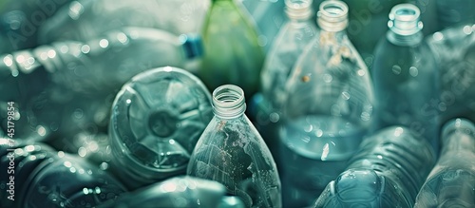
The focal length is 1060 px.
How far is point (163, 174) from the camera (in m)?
0.851
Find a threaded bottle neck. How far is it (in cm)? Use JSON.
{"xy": [405, 25], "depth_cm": 87.5}
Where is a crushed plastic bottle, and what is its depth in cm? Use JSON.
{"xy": [157, 124], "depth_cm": 85.4}
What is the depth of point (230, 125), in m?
0.795
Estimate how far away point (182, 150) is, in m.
0.851
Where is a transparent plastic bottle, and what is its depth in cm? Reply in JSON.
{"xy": [406, 76], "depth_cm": 90.3}
